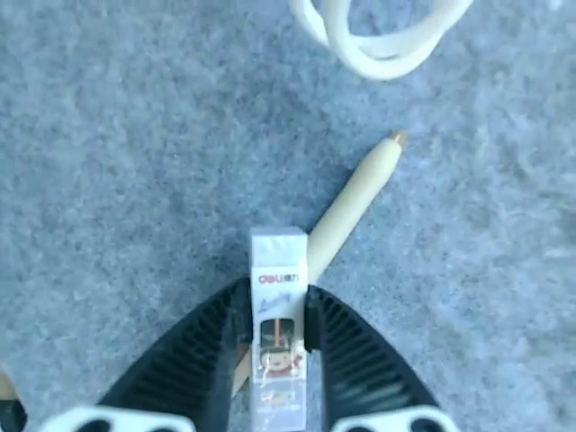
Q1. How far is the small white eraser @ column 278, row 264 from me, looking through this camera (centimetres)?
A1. 11.5 centimetres

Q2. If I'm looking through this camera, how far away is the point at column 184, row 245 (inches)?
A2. 5.6 inches

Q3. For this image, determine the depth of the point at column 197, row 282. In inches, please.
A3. 5.6 inches

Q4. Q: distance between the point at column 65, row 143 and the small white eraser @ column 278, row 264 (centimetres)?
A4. 9.0 centimetres

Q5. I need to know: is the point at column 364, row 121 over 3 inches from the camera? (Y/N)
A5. Y

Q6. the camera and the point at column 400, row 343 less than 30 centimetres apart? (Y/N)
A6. Y

